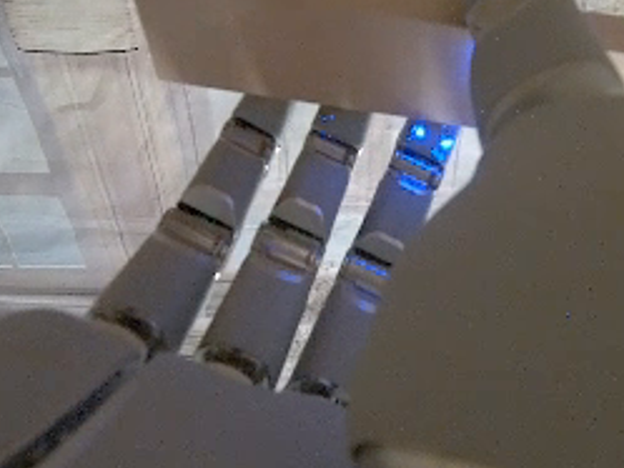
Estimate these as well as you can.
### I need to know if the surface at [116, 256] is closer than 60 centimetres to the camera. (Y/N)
N.

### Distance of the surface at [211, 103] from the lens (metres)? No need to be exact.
It's roughly 0.60 metres from the lens.

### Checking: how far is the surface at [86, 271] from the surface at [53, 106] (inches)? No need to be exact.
About 9 inches, straight-line.

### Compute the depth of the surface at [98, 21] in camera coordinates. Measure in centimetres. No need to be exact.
Approximately 56 centimetres.

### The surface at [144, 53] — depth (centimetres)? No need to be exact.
Roughly 57 centimetres from the viewpoint.

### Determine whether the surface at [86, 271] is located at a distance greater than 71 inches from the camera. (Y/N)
N.

